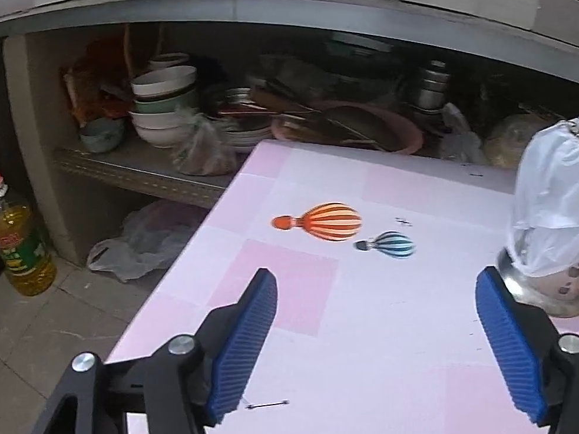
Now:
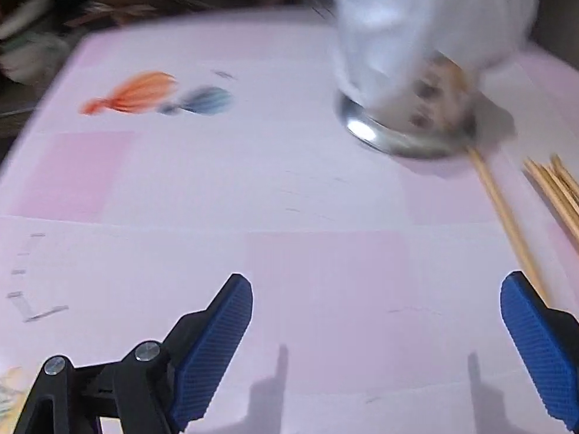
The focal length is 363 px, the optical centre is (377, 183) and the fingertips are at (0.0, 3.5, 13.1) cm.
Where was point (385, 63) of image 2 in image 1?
[554, 253]
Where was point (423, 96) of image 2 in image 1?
[571, 275]
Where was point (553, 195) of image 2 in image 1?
out of view
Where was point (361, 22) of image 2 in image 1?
[543, 220]
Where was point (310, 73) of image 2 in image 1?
[471, 232]
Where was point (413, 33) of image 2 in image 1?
out of view
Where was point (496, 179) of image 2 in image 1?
out of view
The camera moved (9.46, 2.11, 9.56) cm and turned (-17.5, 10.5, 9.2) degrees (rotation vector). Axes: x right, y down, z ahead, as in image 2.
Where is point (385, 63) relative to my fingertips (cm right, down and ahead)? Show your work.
Same point in image 1: (554, 253)
Lens distortion: too large to triangulate
Estimated depth ≈ 21.0 cm
Right of the camera ≈ 0.5 cm
Down from the camera ≈ -7.2 cm
From the fingertips = (right, down, depth) - fingertips = (0.5, -7.2, 21.0) - (0.0, 3.5, 13.1) = (0.5, -10.7, 7.9) cm
Is that point where the fingertips would close? no
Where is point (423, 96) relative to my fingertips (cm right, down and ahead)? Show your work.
Same point in image 1: (571, 275)
Lens distortion: too large to triangulate
Estimated depth ≈ 24.0 cm
Right of the camera ≈ 3.1 cm
Down from the camera ≈ -5.9 cm
From the fingertips = (right, down, depth) - fingertips = (3.1, -5.9, 24.0) - (0.0, 3.5, 13.1) = (3.1, -9.4, 10.9) cm
Is that point where the fingertips would close? no
